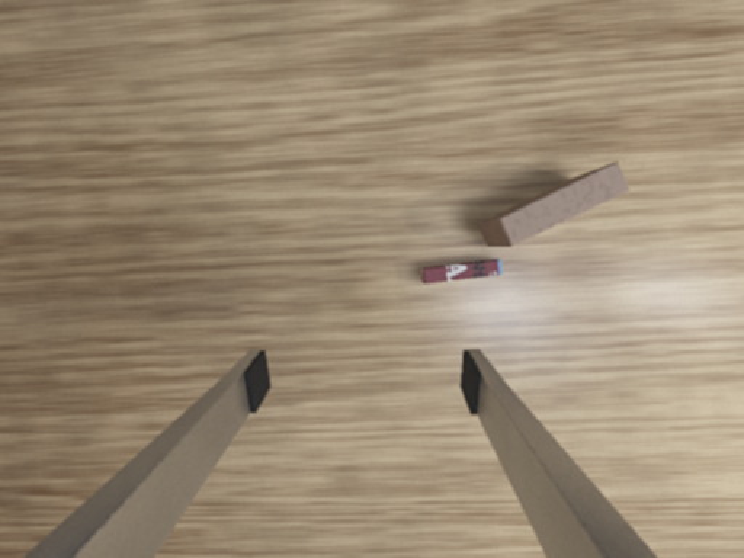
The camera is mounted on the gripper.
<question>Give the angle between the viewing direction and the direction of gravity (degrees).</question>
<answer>approx. 6°</answer>
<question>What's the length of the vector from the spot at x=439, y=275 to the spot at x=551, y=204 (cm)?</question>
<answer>approx. 7.6 cm</answer>
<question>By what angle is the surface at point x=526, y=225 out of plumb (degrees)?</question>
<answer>approx. 90°</answer>
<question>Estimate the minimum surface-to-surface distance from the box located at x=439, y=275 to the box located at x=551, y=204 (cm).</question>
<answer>approx. 0.9 cm</answer>
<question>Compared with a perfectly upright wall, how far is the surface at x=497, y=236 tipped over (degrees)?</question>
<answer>approx. 0°</answer>
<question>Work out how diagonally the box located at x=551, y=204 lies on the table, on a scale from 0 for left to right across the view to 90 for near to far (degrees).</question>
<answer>approx. 26°</answer>
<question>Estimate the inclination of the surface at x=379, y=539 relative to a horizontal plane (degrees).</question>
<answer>approx. 0°</answer>
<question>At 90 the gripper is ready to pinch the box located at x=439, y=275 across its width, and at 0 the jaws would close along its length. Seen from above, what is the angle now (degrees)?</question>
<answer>approx. 6°</answer>
